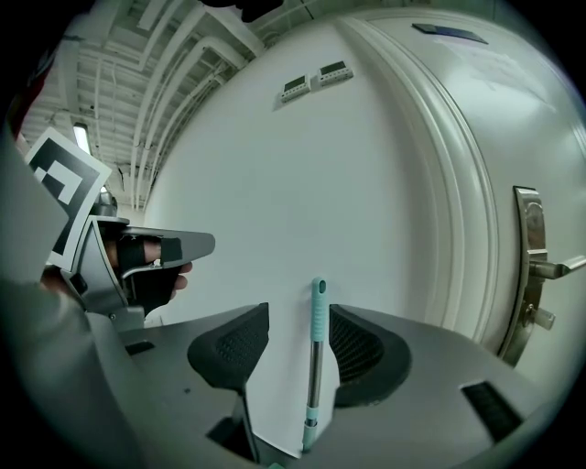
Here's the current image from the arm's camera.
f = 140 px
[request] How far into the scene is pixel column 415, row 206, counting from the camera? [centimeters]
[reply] 15.6 cm
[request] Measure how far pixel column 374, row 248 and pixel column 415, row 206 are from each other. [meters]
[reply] 0.084 m
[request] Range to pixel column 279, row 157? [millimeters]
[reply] 284 mm
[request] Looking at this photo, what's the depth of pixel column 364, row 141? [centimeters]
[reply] 19.5 cm
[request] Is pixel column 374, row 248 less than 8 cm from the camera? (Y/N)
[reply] N
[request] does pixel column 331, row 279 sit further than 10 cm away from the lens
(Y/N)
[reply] Y
